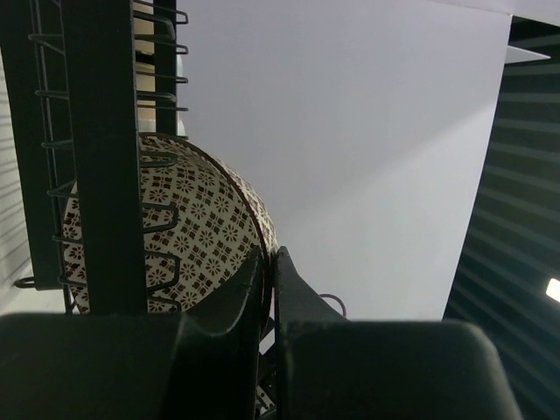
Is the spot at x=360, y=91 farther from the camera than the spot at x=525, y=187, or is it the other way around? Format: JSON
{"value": "spot at x=525, y=187"}
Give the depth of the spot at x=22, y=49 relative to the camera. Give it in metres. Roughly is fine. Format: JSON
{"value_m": 0.22}
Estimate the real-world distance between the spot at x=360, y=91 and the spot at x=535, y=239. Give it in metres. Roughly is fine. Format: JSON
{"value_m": 1.66}
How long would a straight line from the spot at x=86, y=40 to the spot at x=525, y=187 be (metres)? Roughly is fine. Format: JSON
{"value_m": 2.28}
